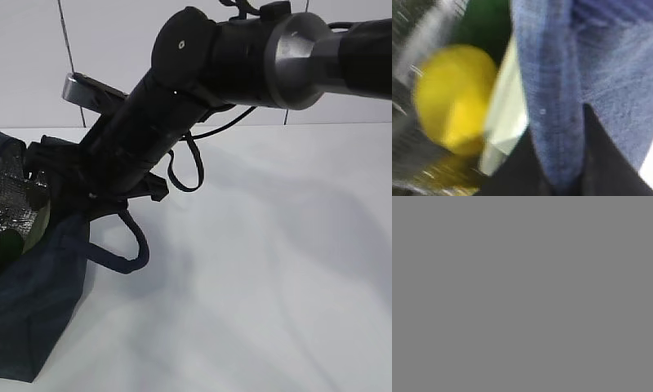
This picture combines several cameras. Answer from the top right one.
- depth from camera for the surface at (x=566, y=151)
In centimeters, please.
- Close to 8.7 cm.
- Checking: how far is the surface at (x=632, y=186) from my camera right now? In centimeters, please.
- I'd say 7.9 cm.
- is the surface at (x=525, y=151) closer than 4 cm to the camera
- nope
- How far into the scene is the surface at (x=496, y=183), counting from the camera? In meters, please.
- 0.082 m or so.
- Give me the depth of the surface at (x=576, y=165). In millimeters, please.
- Roughly 87 mm from the viewpoint.
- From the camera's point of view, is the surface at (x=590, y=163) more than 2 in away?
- yep
